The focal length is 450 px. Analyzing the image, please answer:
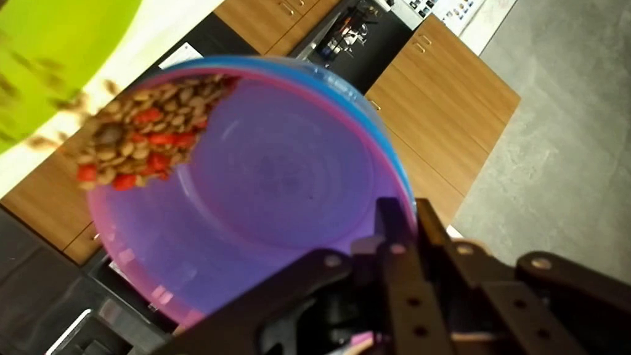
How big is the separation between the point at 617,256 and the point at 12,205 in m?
3.94

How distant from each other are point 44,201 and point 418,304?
6.566 feet

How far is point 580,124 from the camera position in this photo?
348.4cm

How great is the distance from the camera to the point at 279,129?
19.0 cm

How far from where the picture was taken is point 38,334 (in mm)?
1877

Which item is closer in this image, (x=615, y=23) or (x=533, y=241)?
(x=533, y=241)

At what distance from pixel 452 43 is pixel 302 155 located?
9.731 feet

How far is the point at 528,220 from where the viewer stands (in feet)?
10.55

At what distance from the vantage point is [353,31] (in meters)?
2.80

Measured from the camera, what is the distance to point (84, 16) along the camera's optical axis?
173 mm

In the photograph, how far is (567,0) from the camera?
357.2 cm

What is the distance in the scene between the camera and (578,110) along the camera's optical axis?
3.50 meters

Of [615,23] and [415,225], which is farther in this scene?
[615,23]

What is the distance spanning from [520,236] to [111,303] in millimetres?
2630

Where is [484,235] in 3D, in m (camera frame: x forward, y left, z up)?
(3.076, -1.159, -0.399)

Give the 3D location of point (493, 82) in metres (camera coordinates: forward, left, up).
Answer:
(2.959, -1.176, 0.624)

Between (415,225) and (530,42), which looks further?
(530,42)
